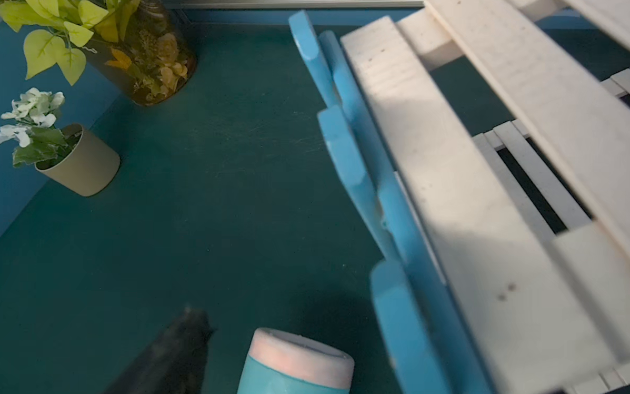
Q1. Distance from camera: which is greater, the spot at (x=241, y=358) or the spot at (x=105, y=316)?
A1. spot at (x=105, y=316)

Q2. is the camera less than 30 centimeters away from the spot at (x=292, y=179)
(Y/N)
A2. N

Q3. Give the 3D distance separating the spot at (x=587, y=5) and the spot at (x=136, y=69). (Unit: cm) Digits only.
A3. 65.7

